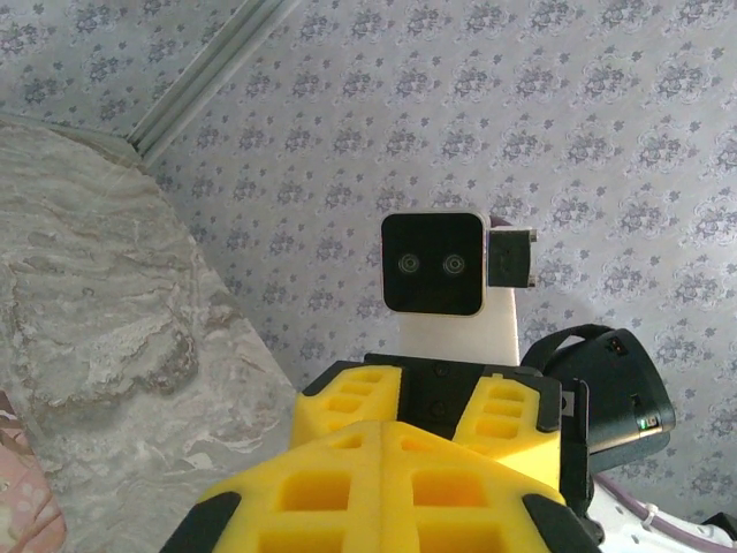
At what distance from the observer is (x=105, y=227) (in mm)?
604

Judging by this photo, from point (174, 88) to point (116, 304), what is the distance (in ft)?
1.355

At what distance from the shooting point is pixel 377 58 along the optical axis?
2.244 ft

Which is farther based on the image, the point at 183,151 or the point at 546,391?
the point at 183,151

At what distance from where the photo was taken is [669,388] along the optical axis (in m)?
0.611

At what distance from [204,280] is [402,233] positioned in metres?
0.587

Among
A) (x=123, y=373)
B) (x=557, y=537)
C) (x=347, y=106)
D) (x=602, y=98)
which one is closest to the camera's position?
(x=557, y=537)

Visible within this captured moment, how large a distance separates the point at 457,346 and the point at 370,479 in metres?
0.125

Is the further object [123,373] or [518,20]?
[518,20]

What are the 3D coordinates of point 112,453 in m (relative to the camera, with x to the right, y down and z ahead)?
(-0.254, 0.171, 0.434)

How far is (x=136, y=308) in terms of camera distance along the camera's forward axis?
563 millimetres

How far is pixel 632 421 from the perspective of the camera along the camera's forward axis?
221mm

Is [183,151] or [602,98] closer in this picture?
[602,98]

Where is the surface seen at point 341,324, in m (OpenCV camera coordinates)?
(-0.054, 0.078, 0.751)

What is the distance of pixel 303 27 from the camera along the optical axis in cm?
71.4

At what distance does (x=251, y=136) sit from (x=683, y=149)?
0.639 meters

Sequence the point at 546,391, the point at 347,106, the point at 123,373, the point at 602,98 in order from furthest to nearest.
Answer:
1. the point at 347,106
2. the point at 602,98
3. the point at 123,373
4. the point at 546,391

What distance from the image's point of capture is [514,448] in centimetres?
10.7

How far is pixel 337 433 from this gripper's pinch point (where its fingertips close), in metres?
0.015

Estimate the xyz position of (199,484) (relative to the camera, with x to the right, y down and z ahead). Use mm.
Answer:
(-190, 226, 488)

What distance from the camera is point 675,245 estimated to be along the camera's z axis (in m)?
0.590

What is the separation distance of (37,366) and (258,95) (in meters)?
0.524

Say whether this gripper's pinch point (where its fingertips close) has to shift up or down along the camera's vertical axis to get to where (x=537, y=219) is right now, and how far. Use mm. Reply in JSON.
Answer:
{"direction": "up", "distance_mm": 117}

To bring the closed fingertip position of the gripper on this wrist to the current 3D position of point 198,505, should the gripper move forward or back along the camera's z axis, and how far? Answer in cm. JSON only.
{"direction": "back", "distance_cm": 3.2}

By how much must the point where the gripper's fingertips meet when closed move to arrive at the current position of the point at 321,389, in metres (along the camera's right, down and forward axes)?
(-0.018, 0.000, 0.049)

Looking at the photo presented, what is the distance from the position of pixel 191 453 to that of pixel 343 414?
1.490ft

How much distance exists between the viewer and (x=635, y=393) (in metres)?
0.220
